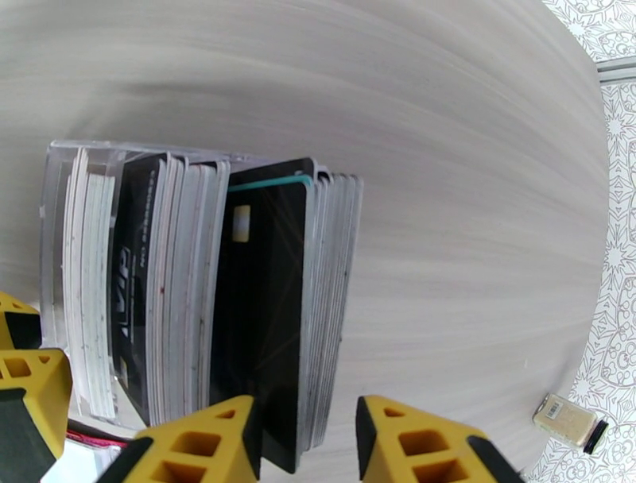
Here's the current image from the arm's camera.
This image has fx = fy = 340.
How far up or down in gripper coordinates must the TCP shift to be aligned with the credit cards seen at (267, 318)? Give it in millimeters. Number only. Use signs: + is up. 26
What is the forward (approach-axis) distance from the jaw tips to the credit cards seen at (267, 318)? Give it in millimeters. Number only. 13
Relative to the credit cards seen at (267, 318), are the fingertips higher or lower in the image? Lower
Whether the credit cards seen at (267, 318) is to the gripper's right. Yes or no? No
